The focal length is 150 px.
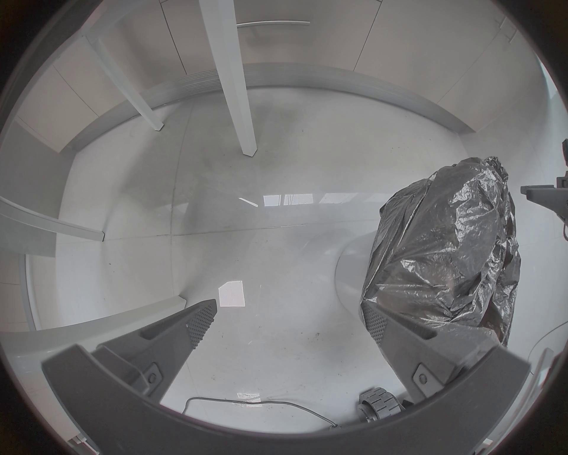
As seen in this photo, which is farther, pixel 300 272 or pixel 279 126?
pixel 279 126

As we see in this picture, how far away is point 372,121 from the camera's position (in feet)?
1.269

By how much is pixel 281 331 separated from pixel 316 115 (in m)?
0.543

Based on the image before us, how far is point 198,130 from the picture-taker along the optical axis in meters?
0.341

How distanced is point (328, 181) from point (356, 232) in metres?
0.131

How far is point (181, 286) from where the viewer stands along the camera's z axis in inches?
10.77

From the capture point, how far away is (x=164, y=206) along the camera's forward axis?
0.300 metres

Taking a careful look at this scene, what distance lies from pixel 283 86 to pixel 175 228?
0.527m

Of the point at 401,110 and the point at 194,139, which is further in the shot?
the point at 401,110

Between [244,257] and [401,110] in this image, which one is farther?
[401,110]

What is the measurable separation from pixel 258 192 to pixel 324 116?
0.990 ft

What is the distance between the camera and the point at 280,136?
349 mm

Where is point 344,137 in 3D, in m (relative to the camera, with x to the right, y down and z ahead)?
(0.164, -0.242, 0.363)

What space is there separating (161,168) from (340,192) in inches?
17.90

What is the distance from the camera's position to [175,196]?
0.306 metres

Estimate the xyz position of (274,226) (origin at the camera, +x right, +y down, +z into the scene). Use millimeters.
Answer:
(-20, -1, 308)

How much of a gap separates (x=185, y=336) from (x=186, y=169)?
375 millimetres

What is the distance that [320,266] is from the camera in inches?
11.78

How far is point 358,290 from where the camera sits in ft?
0.966

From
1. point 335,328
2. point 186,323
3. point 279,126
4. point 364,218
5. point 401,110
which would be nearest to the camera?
point 186,323

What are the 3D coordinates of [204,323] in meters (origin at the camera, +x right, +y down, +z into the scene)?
(-0.050, 0.060, 0.079)

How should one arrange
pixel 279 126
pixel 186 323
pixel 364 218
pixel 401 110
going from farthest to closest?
pixel 401 110
pixel 279 126
pixel 364 218
pixel 186 323

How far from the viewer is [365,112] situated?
0.393m
